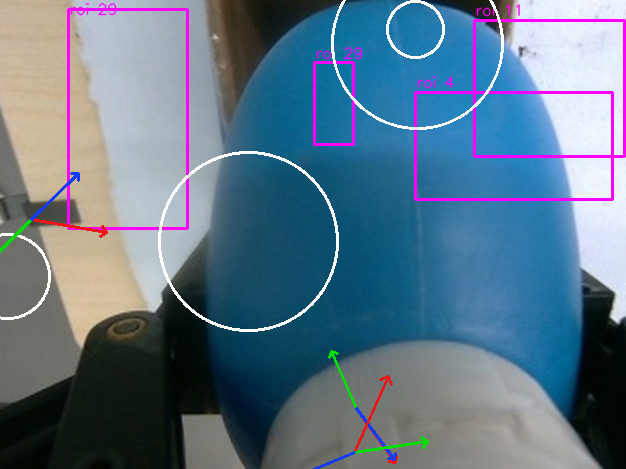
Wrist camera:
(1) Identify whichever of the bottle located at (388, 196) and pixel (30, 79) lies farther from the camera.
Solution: pixel (30, 79)
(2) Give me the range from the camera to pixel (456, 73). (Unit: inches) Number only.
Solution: 2.7
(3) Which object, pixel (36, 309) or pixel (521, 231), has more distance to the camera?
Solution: pixel (36, 309)
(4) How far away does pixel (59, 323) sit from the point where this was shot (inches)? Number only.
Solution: 44.2
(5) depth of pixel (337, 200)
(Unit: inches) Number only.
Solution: 2.6
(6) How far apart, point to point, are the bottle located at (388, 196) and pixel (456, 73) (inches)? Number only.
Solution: 1.0
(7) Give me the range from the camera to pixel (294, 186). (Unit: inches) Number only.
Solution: 2.6
